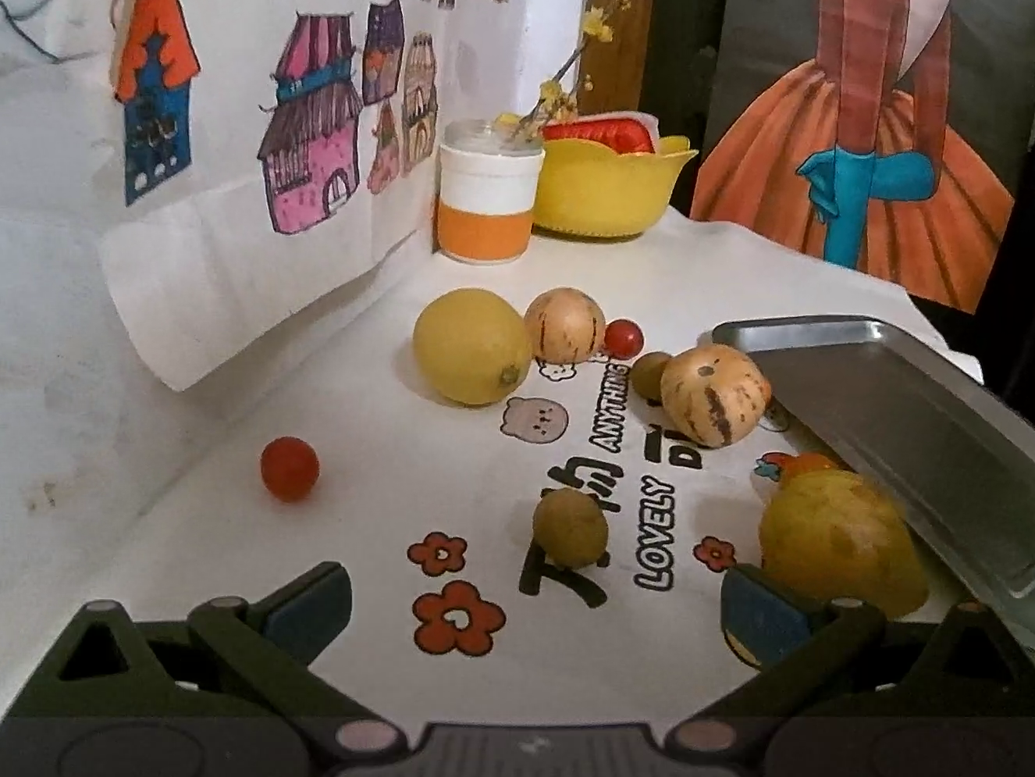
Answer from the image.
### What gripper opening do I need for the small brown nut-like fruit @ (571,529)? Tell me briefly.
Best guess: 3cm.

### what depth is the red cherry tomato @ (289,462) at
Tell me briefly.
21cm from the camera.

